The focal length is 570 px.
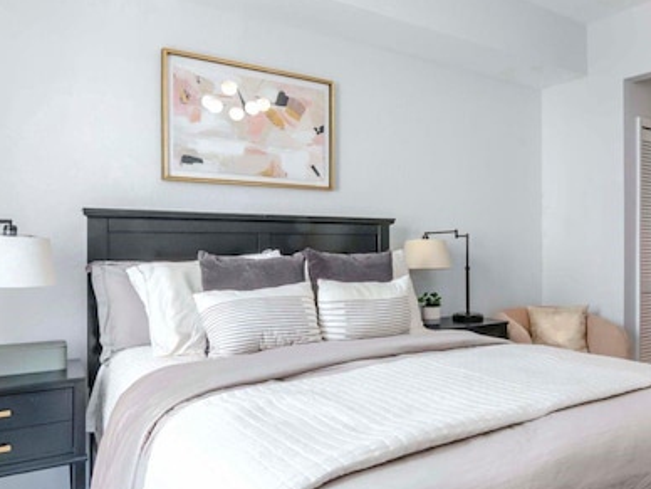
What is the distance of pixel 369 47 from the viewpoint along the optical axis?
3569 millimetres

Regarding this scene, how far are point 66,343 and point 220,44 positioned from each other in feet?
5.45

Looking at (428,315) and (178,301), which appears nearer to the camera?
(178,301)

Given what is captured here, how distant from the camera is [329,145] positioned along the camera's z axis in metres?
3.40

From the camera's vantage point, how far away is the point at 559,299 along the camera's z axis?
4.23 metres

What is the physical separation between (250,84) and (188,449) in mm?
2247

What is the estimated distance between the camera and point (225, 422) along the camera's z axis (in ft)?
4.60

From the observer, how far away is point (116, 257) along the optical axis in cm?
276

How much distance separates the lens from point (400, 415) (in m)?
1.37

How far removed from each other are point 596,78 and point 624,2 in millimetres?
540

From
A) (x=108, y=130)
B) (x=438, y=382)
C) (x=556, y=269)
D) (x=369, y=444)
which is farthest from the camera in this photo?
(x=556, y=269)

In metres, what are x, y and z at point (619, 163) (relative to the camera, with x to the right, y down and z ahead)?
(2.08, -0.57, 3.82)

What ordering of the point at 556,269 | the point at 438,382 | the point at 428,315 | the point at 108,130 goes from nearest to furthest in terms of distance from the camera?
the point at 438,382
the point at 108,130
the point at 428,315
the point at 556,269

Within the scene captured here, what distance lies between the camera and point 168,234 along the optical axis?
290cm

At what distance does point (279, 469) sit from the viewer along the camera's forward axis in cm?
113

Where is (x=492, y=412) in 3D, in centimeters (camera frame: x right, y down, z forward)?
(42, 42, 138)

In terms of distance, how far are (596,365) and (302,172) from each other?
6.40 ft

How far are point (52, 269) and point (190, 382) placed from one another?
3.19 ft

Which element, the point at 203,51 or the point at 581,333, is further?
the point at 581,333

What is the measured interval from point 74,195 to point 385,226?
1665 mm

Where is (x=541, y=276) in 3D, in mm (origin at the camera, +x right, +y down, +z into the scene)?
(1727, 255, 4394)

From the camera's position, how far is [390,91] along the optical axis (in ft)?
12.0

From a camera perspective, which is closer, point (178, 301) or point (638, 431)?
point (638, 431)
